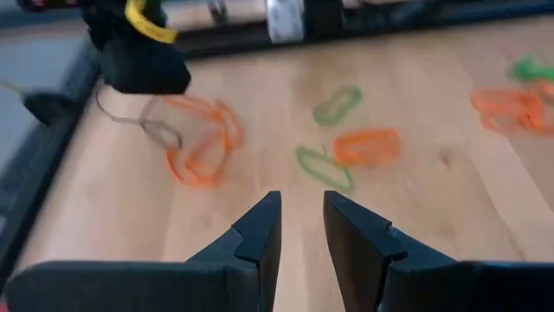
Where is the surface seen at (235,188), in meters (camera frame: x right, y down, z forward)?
(-0.050, 0.033, 0.315)

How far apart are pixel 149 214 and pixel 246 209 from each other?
109mm

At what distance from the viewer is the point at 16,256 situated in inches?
11.49

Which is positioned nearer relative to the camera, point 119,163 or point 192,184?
point 192,184

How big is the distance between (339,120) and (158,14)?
223 millimetres

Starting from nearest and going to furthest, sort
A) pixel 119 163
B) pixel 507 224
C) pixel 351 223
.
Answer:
pixel 351 223
pixel 507 224
pixel 119 163

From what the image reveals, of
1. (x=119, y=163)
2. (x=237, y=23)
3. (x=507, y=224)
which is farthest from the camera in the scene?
(x=237, y=23)

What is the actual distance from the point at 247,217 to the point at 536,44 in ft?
1.63

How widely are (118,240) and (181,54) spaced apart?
0.29 m

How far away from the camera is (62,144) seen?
0.37 meters

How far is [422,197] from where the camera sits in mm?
282

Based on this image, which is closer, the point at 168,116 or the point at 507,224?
the point at 507,224

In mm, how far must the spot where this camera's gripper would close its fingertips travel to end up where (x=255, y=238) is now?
44

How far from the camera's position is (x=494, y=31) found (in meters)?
0.40

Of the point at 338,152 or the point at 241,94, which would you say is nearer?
the point at 338,152

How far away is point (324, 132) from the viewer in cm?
34.2

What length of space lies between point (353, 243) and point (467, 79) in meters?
0.38

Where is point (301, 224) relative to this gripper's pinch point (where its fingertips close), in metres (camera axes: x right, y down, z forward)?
(0.012, 0.046, 0.173)

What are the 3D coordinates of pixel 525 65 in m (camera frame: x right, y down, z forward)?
(0.317, -0.121, 0.359)

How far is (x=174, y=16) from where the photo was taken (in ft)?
1.72

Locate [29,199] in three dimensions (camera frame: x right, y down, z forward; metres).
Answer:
(-0.287, 0.047, 0.320)

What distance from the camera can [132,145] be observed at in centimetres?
36.9

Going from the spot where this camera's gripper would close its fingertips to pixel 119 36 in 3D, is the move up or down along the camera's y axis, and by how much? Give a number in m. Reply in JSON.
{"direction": "up", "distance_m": 0.111}

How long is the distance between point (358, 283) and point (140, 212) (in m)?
0.30

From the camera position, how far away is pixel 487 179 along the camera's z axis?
0.28 metres

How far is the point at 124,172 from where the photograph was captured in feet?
1.13

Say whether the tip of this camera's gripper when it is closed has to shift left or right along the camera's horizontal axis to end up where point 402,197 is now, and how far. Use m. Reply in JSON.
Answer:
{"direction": "right", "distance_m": 0.115}
